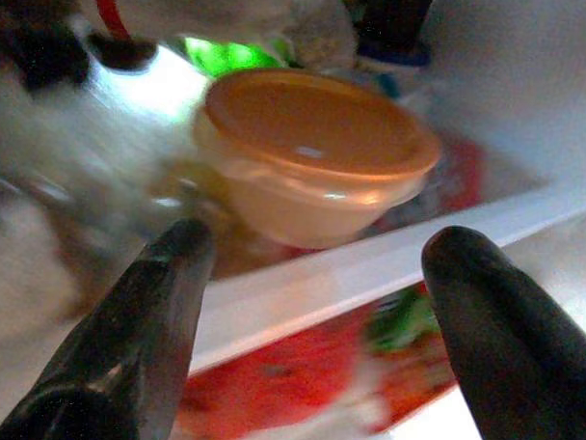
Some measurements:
Question: If I'm looking through this camera, how far away is the point at (266,340) in mm? Roughly is fine.
Answer: 164 mm

Question: What's the range from the camera to the point at (156,435) in mm? Roughly is fine.
Answer: 65 mm

Question: The point at (266,340) and the point at (568,385): distance in mm? Roughly is fine.
Answer: 123 mm

